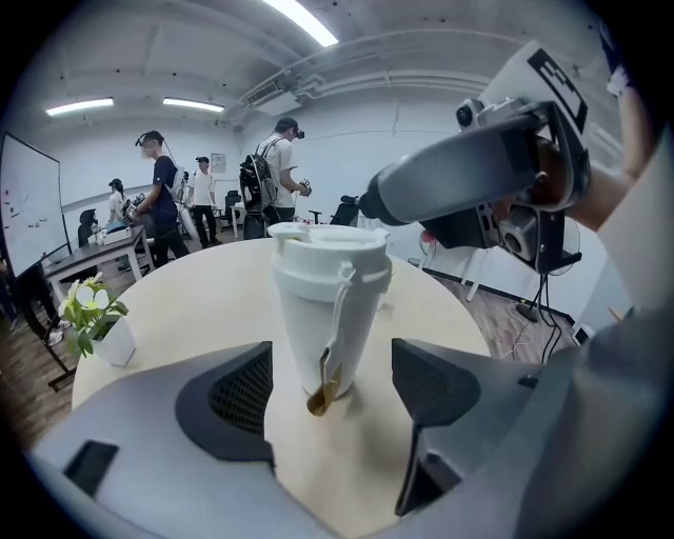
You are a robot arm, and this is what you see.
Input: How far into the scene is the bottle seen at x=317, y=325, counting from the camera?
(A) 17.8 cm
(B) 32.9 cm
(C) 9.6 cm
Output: C
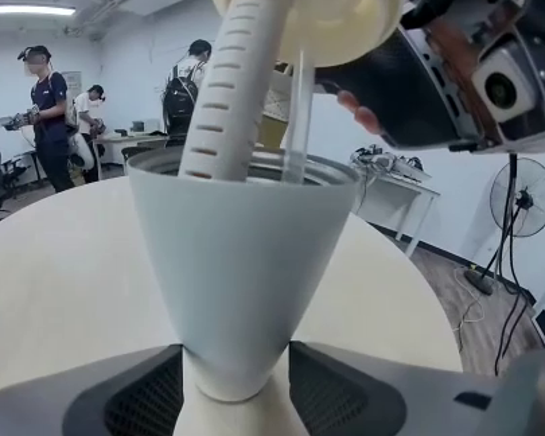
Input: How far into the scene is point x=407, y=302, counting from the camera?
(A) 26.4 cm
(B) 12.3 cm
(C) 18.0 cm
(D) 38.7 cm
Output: A
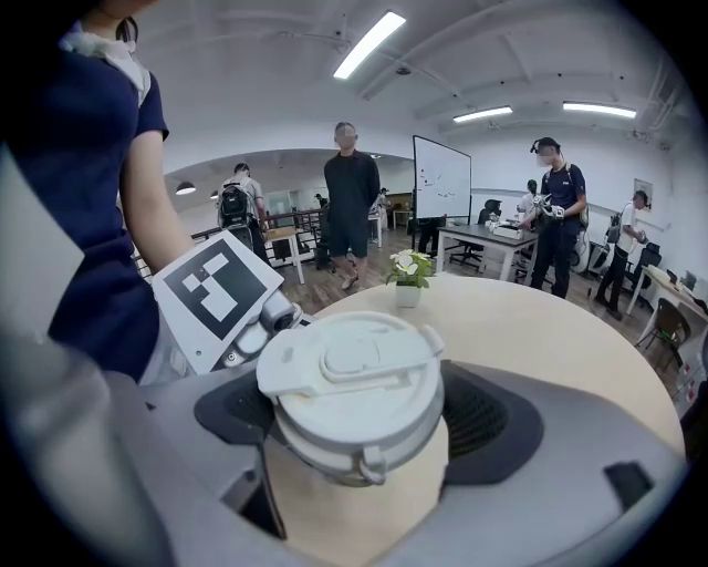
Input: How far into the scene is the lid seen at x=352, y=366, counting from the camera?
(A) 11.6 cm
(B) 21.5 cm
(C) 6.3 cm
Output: C
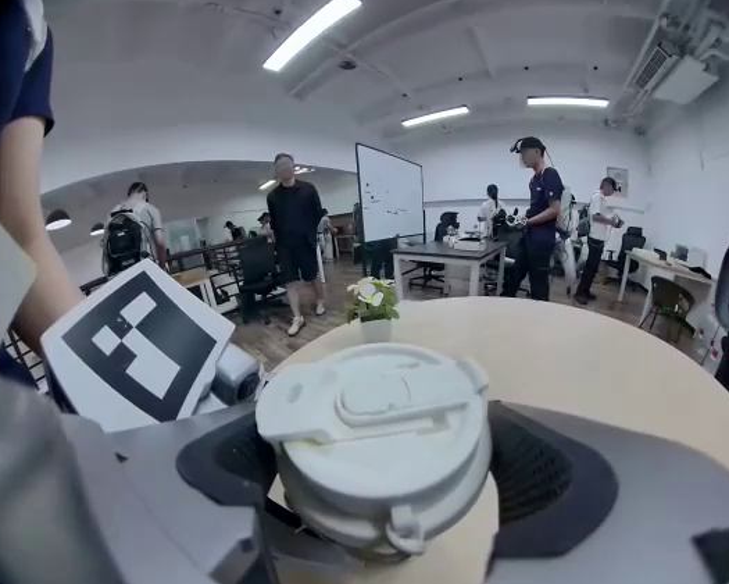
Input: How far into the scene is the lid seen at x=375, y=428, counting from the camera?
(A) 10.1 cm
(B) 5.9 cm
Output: B
